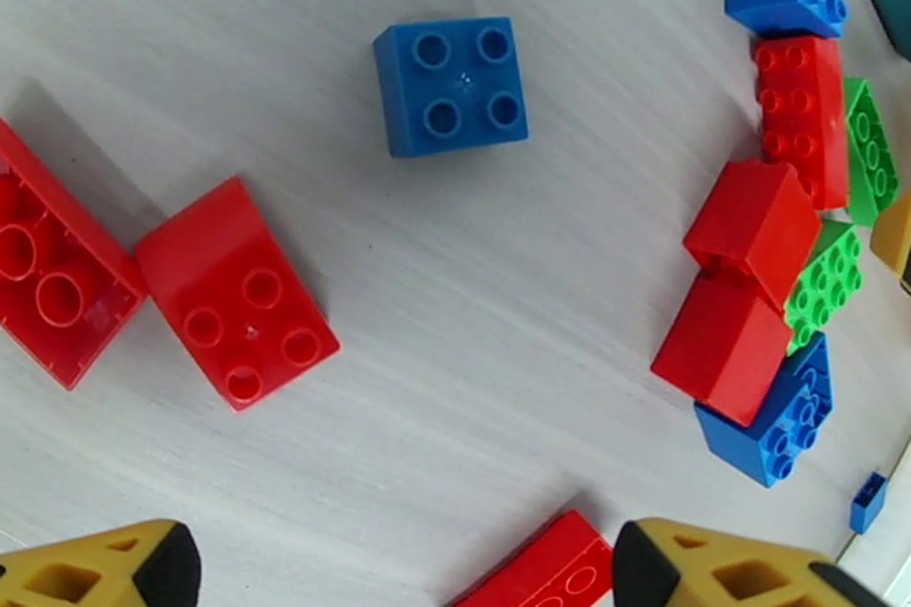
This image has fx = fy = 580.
Query: To drag the blue brick seen at (x=450, y=73) away from the green brick seen at (x=832, y=279), should I pull it rightward in the picture?
Result: No
Query: If the blue brick seen at (x=450, y=73) were knocked directly away from the green brick seen at (x=832, y=279), would it slide toward the left or right edge of the picture?
Result: Left
